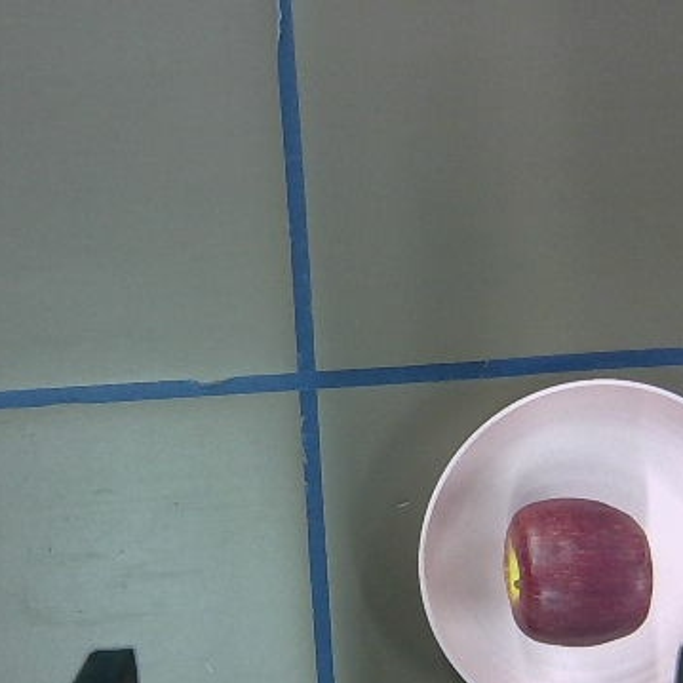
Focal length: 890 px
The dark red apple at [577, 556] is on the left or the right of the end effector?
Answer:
Right, as far as I can tell.
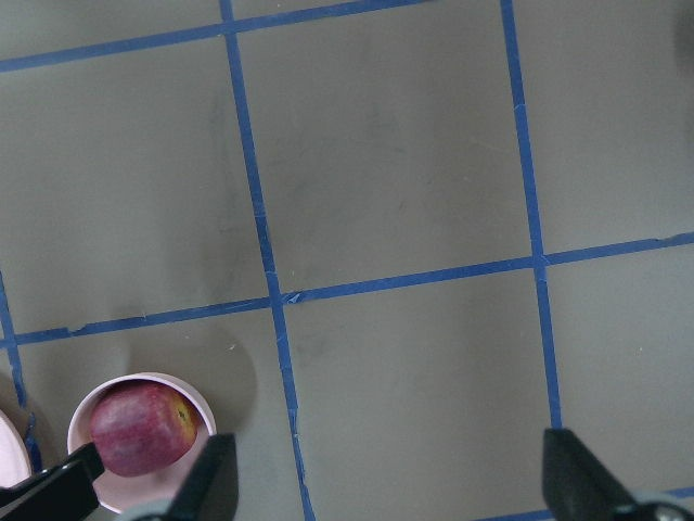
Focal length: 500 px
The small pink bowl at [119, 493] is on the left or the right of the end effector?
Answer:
Left, as far as I can tell.
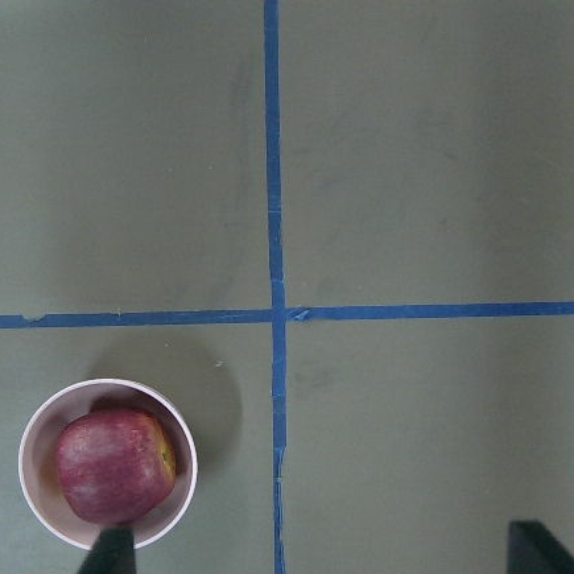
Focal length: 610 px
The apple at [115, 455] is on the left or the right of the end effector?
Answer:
Left, as far as I can tell.
